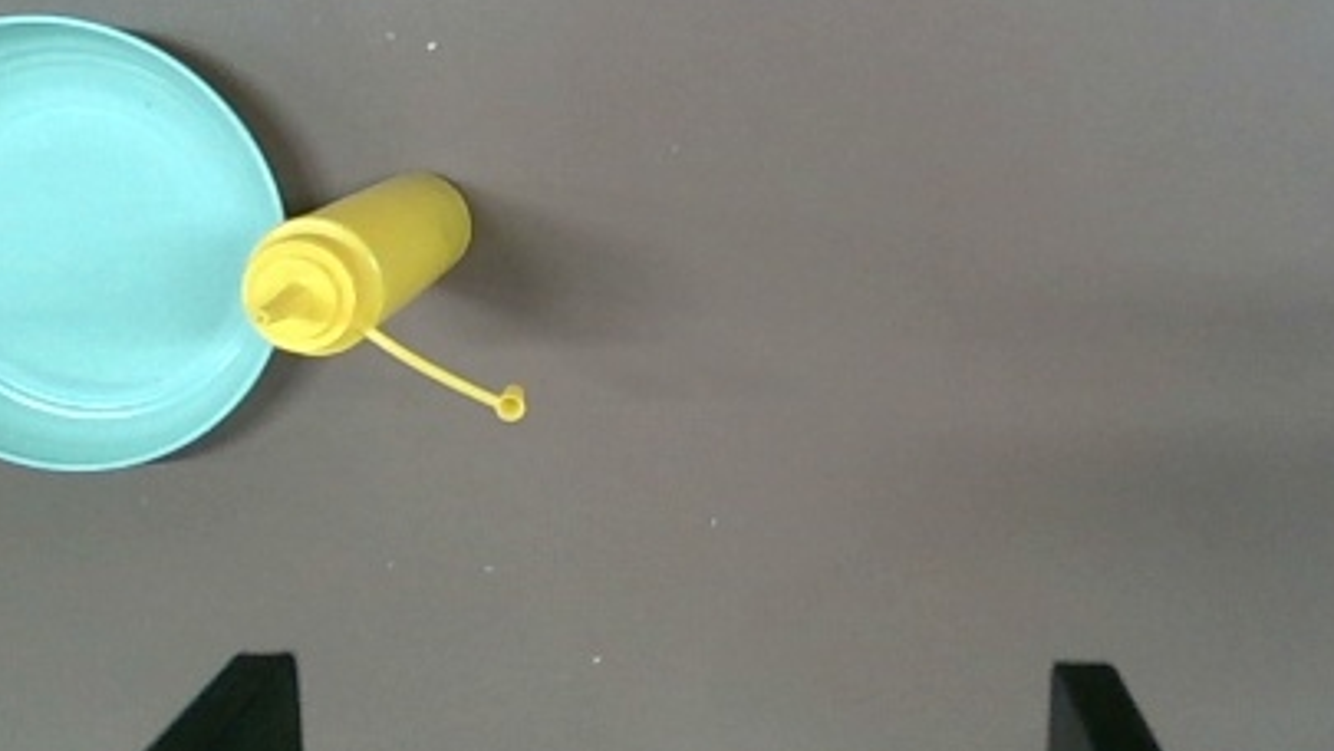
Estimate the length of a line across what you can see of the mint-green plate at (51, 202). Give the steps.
Real size ≈ 19.6 cm
Edges: (28, 463), (69, 20)
Size in pixels = sqrt((69 - 28)^2 + (463 - 20)^2) = 445 px
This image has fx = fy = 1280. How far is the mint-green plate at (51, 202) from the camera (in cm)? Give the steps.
Distance = focal length * real size / size in pixels = 1280 * 19.6 / 445 = 56.4 cm
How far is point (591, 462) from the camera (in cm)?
58.3
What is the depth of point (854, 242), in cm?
56.5
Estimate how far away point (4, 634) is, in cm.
59.8
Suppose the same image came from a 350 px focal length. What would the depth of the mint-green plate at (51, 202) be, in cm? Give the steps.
Distance = focal length * real size / size in pixels = 350 * 19.6 / 445 = 15.4 cm
